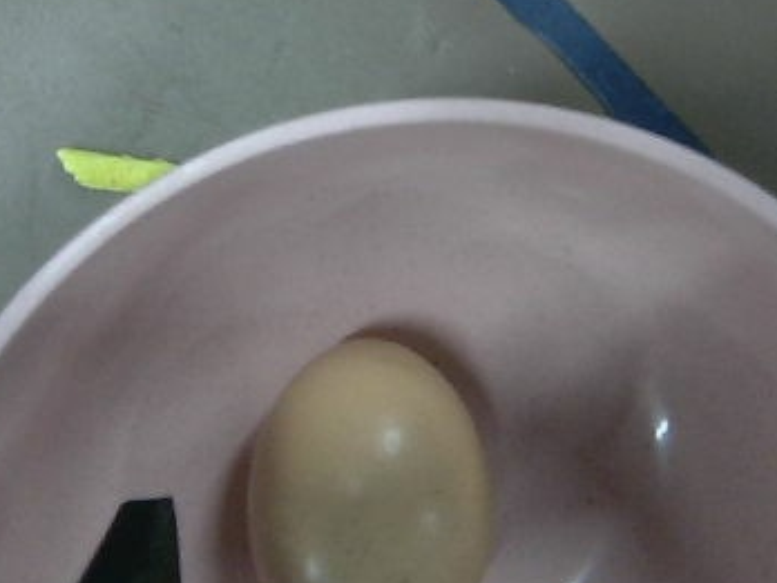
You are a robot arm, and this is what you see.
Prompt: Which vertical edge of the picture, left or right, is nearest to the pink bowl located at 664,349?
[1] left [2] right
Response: 2

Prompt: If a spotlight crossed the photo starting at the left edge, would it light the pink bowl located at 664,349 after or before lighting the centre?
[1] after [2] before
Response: 1

